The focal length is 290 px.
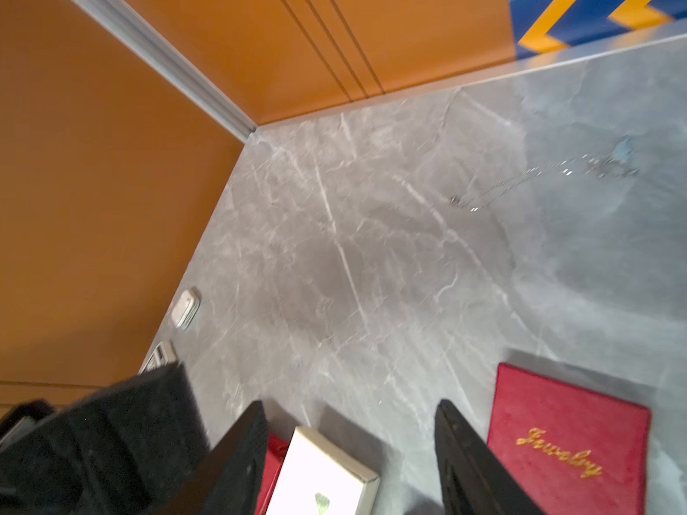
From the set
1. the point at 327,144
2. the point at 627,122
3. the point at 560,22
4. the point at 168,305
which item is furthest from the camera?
the point at 168,305

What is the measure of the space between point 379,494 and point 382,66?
0.513 metres

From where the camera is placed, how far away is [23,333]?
1.689ft

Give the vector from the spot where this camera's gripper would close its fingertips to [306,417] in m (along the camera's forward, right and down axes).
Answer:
(0.237, -0.044, 0.121)

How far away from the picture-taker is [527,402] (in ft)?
0.680

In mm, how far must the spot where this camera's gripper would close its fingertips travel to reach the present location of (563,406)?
184

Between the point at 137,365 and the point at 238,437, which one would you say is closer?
the point at 238,437

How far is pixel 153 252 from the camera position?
635 mm

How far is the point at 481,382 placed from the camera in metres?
0.246

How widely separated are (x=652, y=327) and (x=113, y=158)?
2.599ft

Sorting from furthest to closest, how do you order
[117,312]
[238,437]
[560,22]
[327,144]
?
[117,312]
[327,144]
[560,22]
[238,437]

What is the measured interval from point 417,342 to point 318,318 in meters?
0.137

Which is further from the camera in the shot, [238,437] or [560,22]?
[560,22]

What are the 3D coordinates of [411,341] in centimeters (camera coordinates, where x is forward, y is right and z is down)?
(29.3, 6.9, 7.9)

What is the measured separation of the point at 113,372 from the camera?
61.3cm

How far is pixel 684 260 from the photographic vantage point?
0.652 feet

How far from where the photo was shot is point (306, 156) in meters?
0.530

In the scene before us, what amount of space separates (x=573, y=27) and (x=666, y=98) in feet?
0.442

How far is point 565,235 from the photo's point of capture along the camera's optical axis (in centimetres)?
24.7

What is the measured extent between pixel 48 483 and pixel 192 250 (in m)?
0.620

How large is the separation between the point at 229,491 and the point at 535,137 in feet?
1.180

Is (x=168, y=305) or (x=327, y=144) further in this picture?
(x=168, y=305)

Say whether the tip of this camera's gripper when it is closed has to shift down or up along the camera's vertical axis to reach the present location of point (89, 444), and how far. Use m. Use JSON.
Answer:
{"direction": "down", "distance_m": 0.021}

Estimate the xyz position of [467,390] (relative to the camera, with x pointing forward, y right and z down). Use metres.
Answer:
(0.250, 0.108, 0.107)

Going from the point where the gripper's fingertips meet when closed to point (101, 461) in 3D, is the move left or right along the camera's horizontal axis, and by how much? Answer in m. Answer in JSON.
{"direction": "left", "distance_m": 0.100}

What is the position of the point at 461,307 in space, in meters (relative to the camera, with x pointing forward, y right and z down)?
(0.276, 0.114, 0.044)

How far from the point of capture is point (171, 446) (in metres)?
0.122
